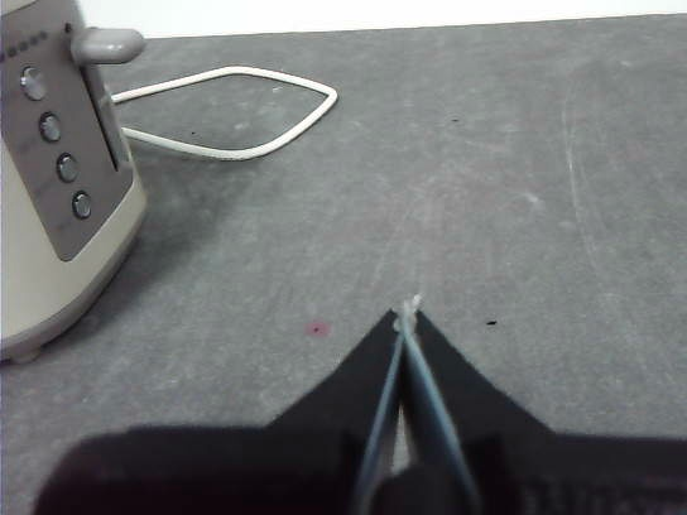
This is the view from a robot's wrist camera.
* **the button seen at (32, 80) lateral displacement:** Left: 164 mm
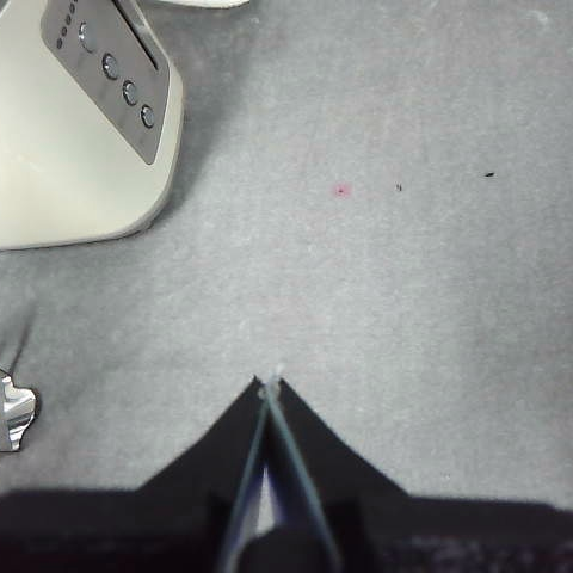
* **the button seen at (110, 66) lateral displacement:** Left: 91 mm
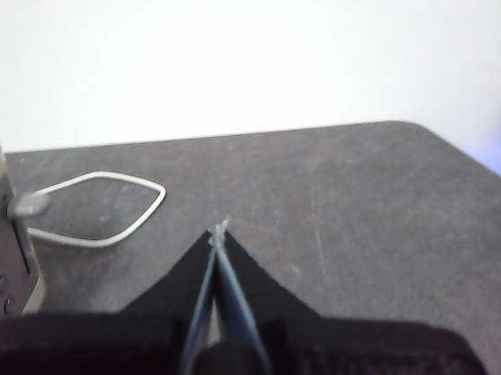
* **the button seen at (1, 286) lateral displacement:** Left: 165 mm
